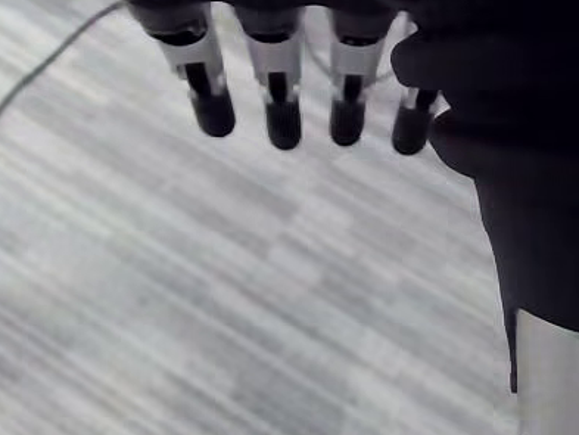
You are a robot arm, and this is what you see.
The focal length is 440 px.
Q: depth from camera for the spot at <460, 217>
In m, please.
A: Around 0.767 meters
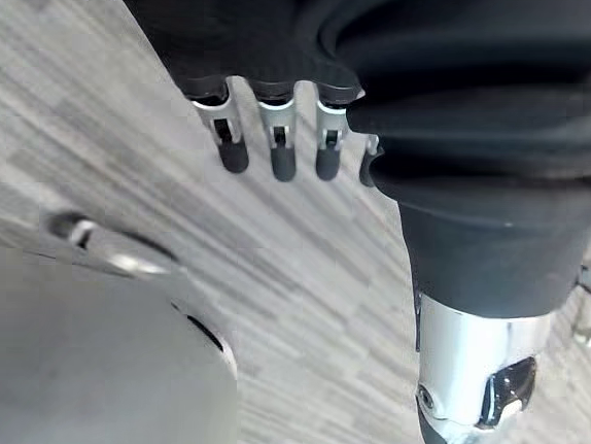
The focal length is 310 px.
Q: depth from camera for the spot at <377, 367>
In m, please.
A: Around 0.823 meters
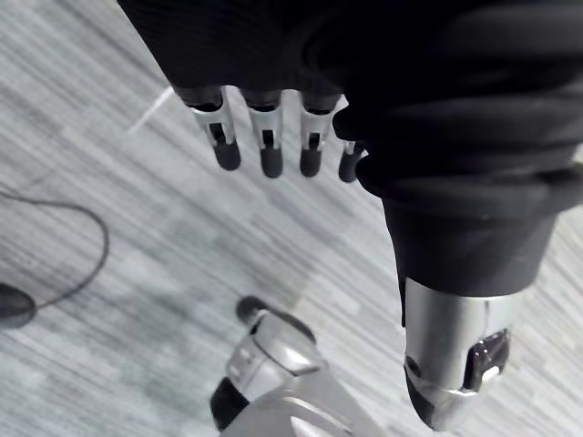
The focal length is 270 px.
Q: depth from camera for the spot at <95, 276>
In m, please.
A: Around 0.511 meters
